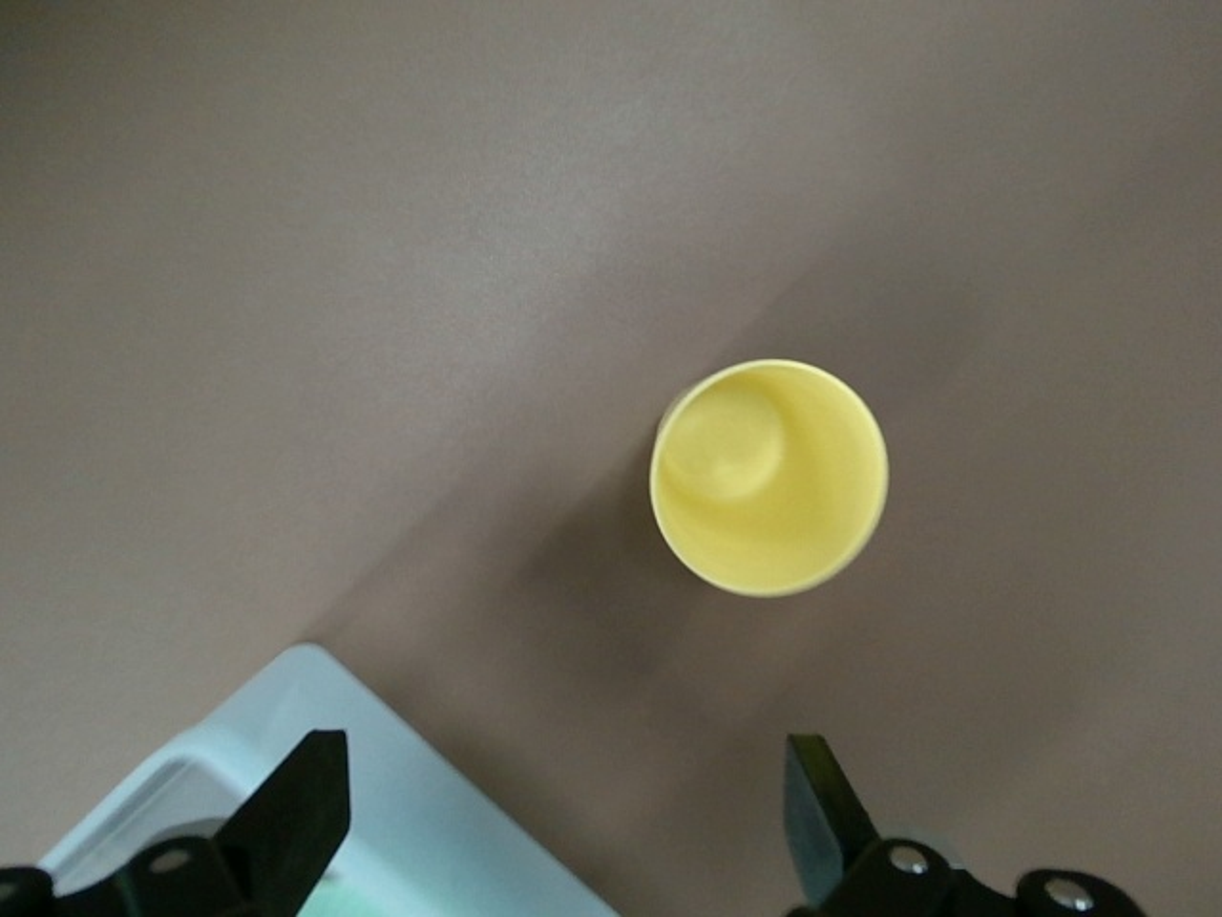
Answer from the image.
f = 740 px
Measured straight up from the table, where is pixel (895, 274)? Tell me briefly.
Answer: Its height is 0 cm.
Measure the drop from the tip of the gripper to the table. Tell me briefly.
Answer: I'd estimate 16 cm.
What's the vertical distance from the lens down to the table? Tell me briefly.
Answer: It's 31 cm up.
